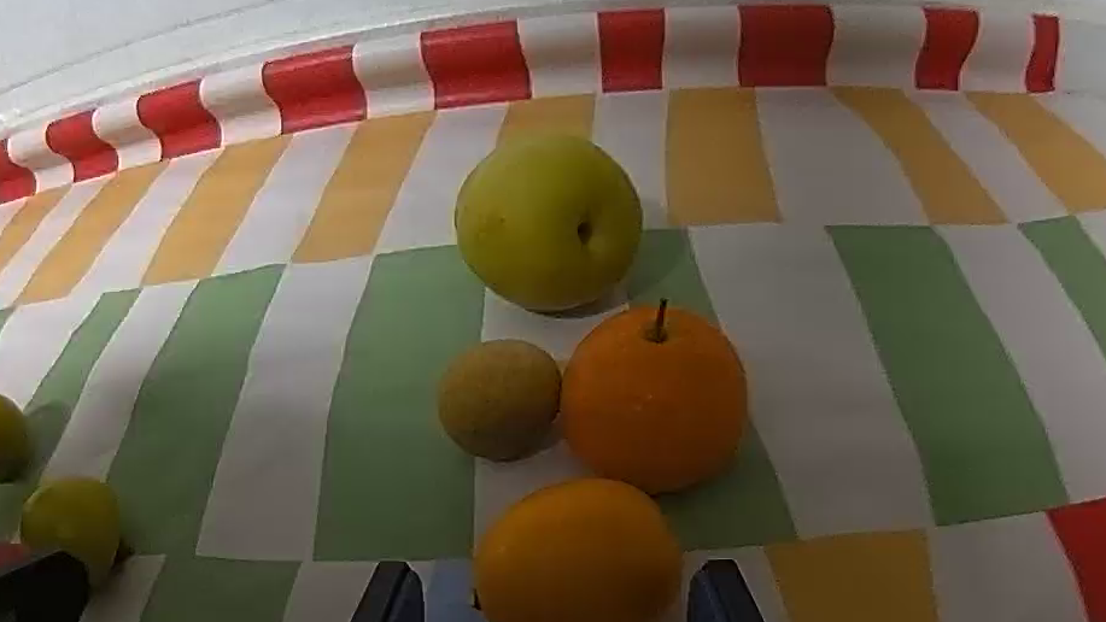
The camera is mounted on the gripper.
Ignoring how they appear in the image, which is smaller: the green apple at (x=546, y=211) or the yellow-green round fruit at (x=499, y=391)?
Answer:
The yellow-green round fruit.
I need the image direction: is the yellow-green round fruit at (x=499, y=391) up or down from the green apple in this shot?
Answer:
Down.
i want the yellow-green round fruit at (x=499, y=391) where the striped cloth at (x=1057, y=477) is. how far left/right, up/down and forward/back in camera terms? In mm, please.
Answer:
Right: 133 mm / down: 21 mm / back: 14 mm.
